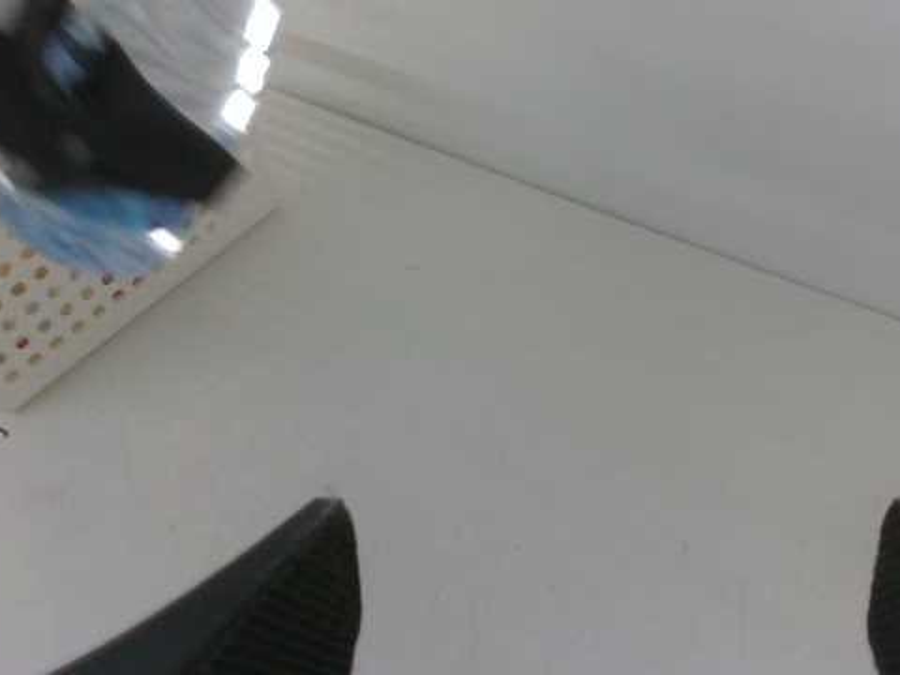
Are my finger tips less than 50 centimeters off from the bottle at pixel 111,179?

yep

